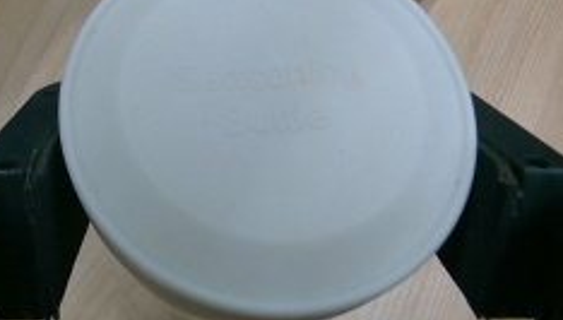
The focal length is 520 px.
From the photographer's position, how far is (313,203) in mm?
76

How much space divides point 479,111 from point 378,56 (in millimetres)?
22

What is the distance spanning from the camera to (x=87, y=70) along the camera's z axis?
0.08m

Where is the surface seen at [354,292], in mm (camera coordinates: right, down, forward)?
(9, 17, 73)

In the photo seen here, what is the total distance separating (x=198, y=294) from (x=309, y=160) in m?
0.03

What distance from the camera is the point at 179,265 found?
7.0 cm

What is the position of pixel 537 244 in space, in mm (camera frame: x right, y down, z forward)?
(37, 12, 84)

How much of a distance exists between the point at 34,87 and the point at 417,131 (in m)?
0.18

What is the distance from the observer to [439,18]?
0.26m

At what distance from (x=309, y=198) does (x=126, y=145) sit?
2.7 cm

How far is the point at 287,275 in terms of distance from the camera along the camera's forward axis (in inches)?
2.84

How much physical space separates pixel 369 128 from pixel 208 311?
0.04 metres

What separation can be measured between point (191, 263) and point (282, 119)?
25mm

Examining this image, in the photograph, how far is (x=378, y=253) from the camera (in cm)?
7.6

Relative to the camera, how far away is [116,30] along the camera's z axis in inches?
3.13

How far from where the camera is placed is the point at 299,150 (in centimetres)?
7.8

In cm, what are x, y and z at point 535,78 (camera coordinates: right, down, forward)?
(11.7, -3.9, 25.9)

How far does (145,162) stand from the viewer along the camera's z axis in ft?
0.24
